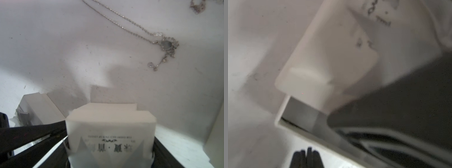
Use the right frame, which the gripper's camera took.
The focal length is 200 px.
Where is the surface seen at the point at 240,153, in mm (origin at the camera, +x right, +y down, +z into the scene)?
(-56, 36, 111)

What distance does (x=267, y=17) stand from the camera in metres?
0.115

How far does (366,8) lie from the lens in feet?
0.215

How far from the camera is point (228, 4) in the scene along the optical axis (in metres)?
0.108

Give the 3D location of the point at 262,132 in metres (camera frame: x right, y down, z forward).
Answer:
(-0.045, 0.026, 0.114)

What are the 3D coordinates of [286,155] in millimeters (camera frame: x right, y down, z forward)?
(-31, 38, 118)

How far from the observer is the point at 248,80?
0.366ft

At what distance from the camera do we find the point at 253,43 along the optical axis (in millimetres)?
112

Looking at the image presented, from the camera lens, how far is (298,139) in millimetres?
120

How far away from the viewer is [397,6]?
0.072 metres

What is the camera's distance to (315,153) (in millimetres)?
95

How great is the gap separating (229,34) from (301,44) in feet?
0.260

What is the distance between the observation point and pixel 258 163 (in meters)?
0.114
